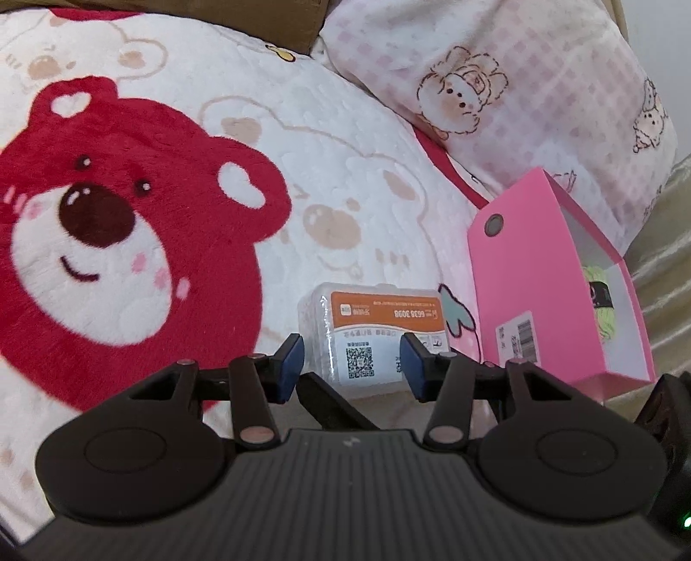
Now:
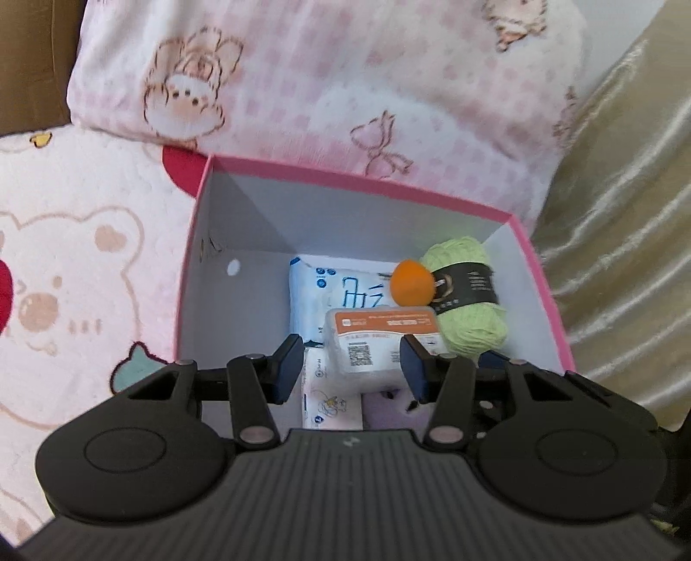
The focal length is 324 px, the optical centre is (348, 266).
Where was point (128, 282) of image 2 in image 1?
[423, 229]
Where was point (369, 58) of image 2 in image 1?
[572, 131]
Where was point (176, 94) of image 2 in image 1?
[450, 90]
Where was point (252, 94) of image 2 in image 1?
[503, 122]
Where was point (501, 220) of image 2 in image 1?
[615, 260]
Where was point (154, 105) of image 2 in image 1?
[428, 88]
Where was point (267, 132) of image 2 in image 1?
[503, 153]
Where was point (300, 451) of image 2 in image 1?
on the gripper
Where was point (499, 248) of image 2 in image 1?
[610, 278]
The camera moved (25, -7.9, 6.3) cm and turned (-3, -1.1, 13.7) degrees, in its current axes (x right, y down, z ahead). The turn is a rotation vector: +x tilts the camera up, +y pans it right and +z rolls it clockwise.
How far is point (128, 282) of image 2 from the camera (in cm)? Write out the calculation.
Match in image 1: (423, 229)
Lens distortion: too large to triangulate
Depth by eye ≈ 22.7 cm
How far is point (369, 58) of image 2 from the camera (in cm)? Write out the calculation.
Match in image 1: (572, 131)
Lens distortion: too large to triangulate
Depth by eye ≈ 26.5 cm
